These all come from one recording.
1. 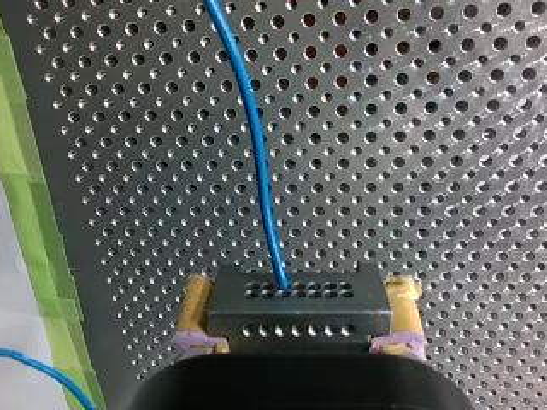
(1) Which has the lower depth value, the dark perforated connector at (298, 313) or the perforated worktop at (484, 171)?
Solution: the dark perforated connector
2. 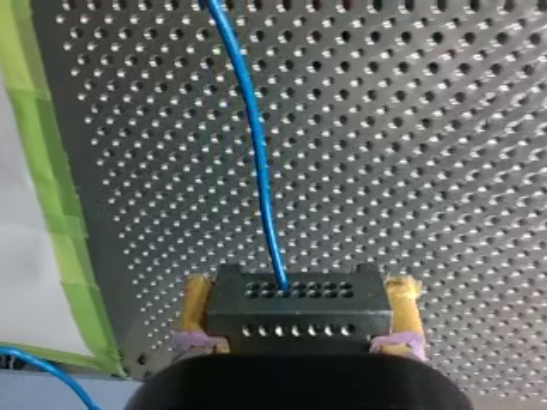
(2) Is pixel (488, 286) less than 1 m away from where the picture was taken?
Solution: yes
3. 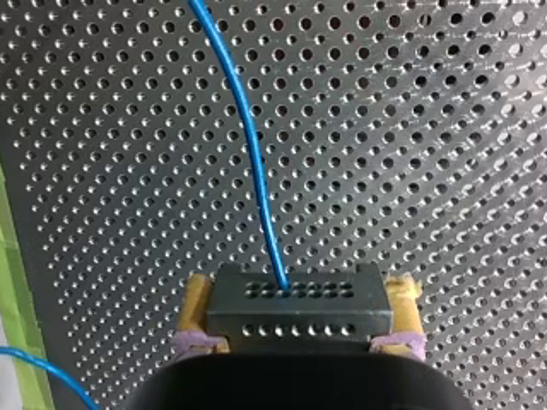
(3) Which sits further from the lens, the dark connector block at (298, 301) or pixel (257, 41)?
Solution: pixel (257, 41)
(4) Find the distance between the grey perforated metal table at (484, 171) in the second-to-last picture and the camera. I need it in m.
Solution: 0.380 m
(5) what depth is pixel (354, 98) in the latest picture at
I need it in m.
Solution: 0.373 m
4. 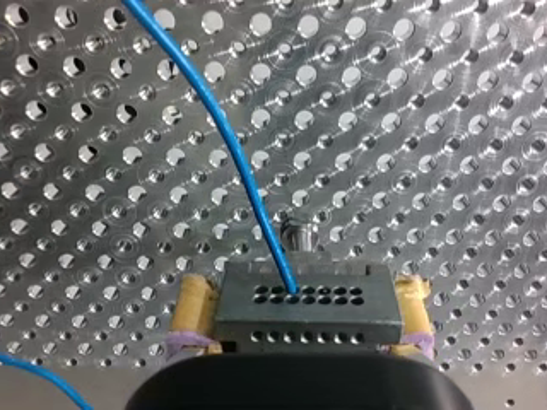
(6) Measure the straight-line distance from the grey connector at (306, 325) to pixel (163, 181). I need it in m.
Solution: 0.152 m
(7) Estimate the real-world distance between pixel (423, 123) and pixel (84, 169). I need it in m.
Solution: 0.161 m
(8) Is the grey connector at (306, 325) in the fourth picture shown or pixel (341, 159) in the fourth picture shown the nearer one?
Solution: the grey connector at (306, 325) in the fourth picture shown
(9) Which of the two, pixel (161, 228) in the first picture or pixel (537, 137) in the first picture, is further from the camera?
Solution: pixel (161, 228) in the first picture
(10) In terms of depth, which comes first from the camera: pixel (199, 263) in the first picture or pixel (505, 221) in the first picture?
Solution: pixel (505, 221) in the first picture
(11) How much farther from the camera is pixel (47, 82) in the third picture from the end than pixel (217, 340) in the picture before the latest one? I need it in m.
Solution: 0.311 m
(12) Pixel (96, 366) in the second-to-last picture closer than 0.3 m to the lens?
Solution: no
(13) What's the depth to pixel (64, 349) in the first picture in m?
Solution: 0.519 m
